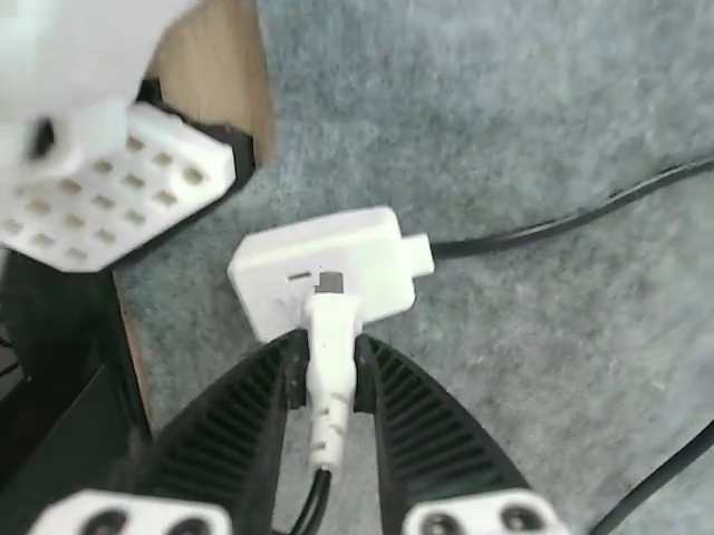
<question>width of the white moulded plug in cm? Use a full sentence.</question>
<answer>The breadth of the white moulded plug is about 1.2 cm.</answer>
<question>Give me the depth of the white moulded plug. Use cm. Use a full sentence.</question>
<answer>From where the picture was taken, the white moulded plug is about 12.6 cm away.</answer>
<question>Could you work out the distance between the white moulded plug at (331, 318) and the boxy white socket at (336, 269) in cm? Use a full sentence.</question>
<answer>The estimated distance from the boxy white socket to the white moulded plug is 1.7 cm.</answer>
